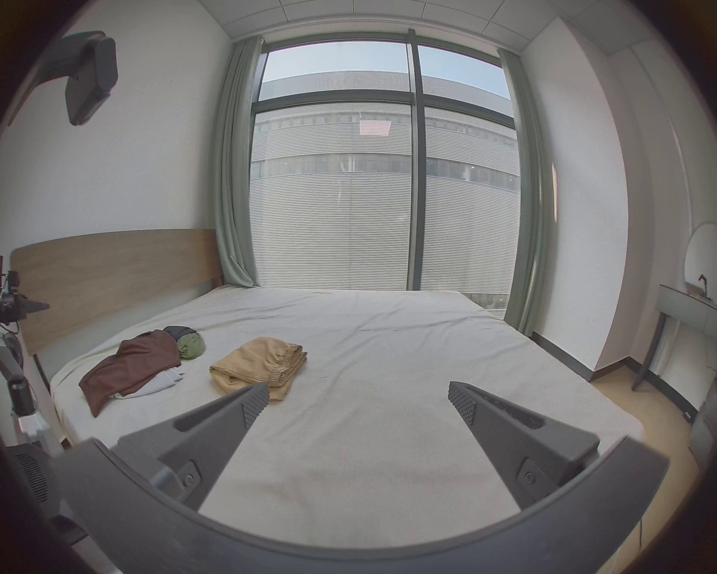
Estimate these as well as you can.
The camera sees the spot at x=309, y=157 at a depth of 1.4 m.
Checking the spot at x=512, y=187 against the spot at x=330, y=371, the farther from the camera turns out to be the spot at x=512, y=187.
From the spot at x=314, y=314 to the spot at x=512, y=187 it is 1.9 m.
Comparing the spot at x=499, y=384 and the spot at x=419, y=229, the smaller distance from the camera belongs to the spot at x=499, y=384.
Of the spot at x=314, y=314 and the spot at x=517, y=292, the one in front from the camera's view is the spot at x=314, y=314.
distance from the spot at x=517, y=292 to the spot at x=419, y=229 is roughly 1.0 m
